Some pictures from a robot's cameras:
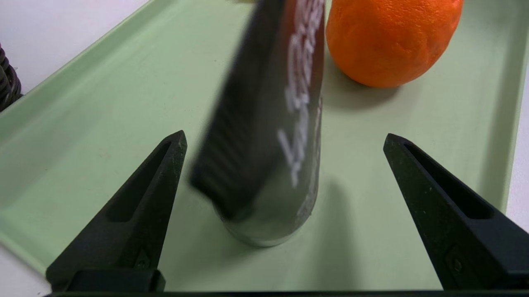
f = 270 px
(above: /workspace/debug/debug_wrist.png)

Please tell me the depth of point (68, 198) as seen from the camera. roughly 145 mm
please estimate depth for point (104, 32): roughly 212 mm
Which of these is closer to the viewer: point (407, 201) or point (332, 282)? point (407, 201)
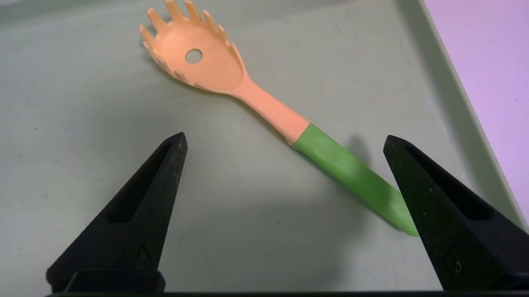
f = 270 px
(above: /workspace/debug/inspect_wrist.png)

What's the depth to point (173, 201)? roughly 104 mm
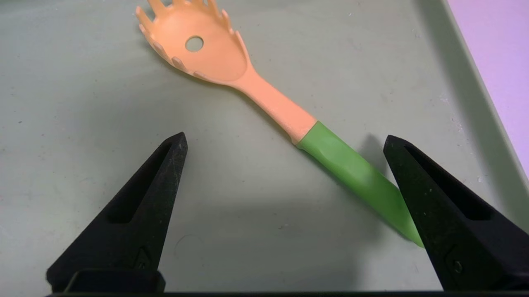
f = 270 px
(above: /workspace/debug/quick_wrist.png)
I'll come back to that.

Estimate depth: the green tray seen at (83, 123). roughly 134 mm
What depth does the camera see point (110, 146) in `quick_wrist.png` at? roughly 132 mm
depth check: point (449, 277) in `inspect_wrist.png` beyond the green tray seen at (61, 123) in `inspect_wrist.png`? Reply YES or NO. NO
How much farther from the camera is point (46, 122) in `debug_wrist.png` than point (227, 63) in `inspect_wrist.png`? 25 mm
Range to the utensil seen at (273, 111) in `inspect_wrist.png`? roughly 135 mm
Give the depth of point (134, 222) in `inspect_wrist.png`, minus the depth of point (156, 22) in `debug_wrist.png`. -140 mm
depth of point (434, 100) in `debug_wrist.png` roughly 185 mm
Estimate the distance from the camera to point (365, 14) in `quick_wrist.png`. roughly 150 mm
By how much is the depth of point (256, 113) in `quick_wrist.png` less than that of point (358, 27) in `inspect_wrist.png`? 24 mm
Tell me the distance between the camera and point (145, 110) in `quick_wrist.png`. roughly 136 mm
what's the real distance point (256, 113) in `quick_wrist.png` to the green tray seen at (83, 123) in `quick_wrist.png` roughly 88 mm
